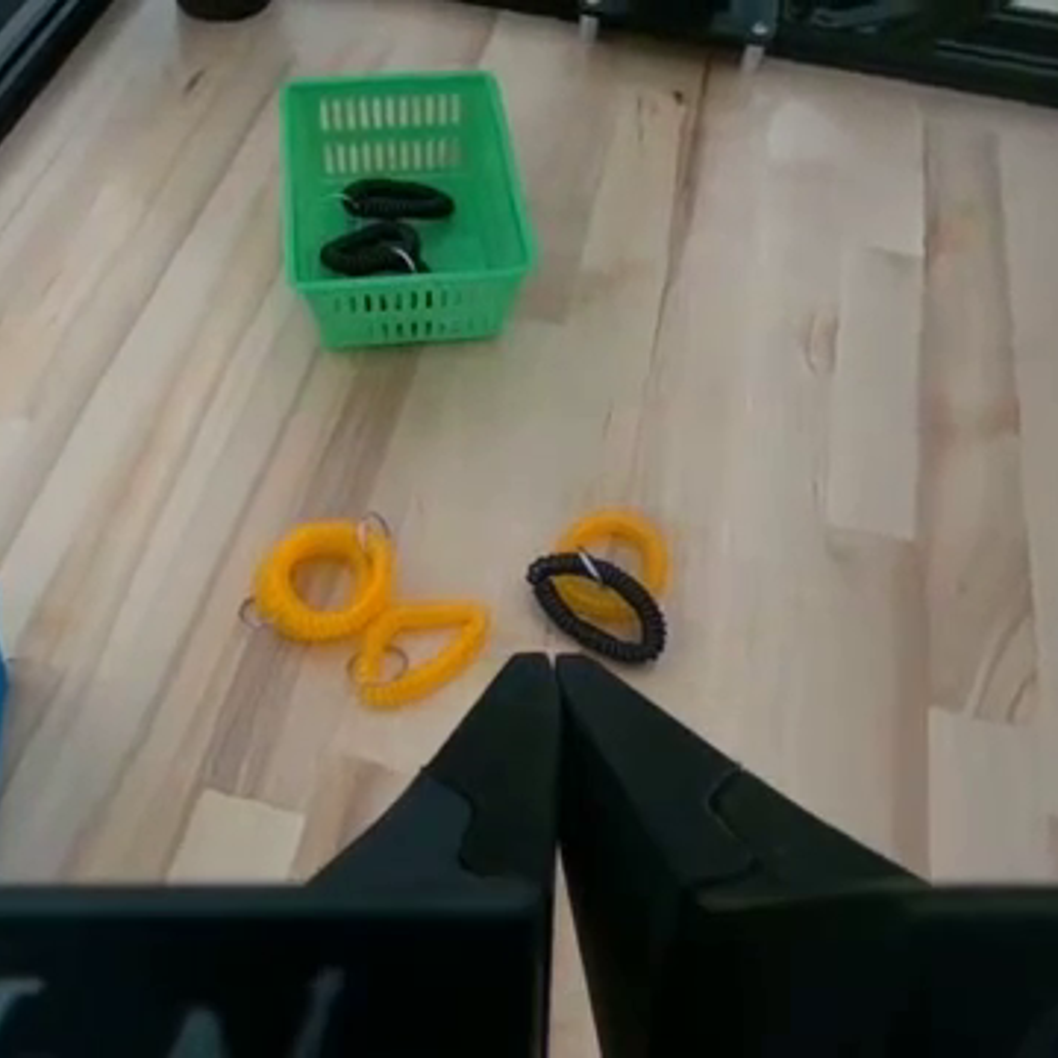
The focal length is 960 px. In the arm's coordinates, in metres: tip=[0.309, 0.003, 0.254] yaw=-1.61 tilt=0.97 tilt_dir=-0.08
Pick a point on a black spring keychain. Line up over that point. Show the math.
Black spring keychain: pixel (551, 568)
Going straight down, the gripper lands at: (462, 1037)
Error right in the image ~ 0.035 m
Error up in the image ~ 0.174 m
Image right, in the arm's axes = (cos(yaw), sin(yaw)) = (cos(-1.61), sin(-1.61)) = (-0.039, -0.999)
Image up, in the arm's axes = (-sin(yaw), cos(yaw)) = (0.999, -0.039)
Move = error right * image right + error up * image up = 0.035 * (-0.039, -0.999) + 0.174 * (0.999, -0.039) = (0.172, -0.042) m
Goal = tip + move = (0.309, 0.003) + (0.172, -0.042) = (0.481, -0.039) m
Distance to move = sqrt(0.172**2 + (-0.042)**2) = 0.177 m
Lined up before the move (within 0.02 m)? 0.177 >= 0.02, so no
